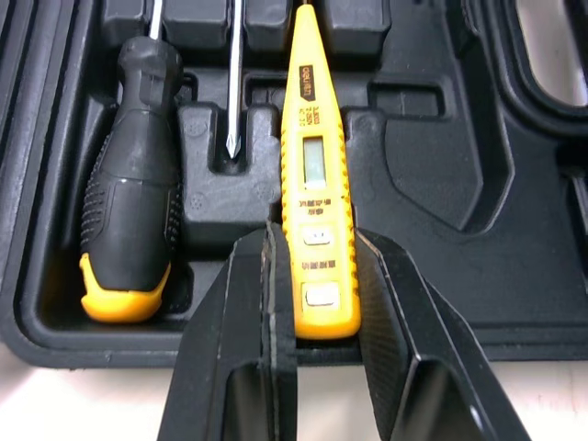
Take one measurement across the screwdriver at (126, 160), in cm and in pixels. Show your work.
True size ≈ 2.2 cm
Endpoints: (96, 160), (177, 162)
Size in the image = sqrt((177 - 96)^2 + (162 - 160)^2) = 81 px
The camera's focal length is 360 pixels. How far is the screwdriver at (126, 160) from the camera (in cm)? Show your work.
Distance = focal length * true size / size in the image = 360 * 2.2 / 81 = 9.8 cm
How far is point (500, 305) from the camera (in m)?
0.102
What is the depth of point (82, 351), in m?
0.084
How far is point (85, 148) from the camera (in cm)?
10.5
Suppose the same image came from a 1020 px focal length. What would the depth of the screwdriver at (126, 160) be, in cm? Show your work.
Distance = focal length * true size / size in the image = 1020 * 2.2 / 81 = 27.7 cm
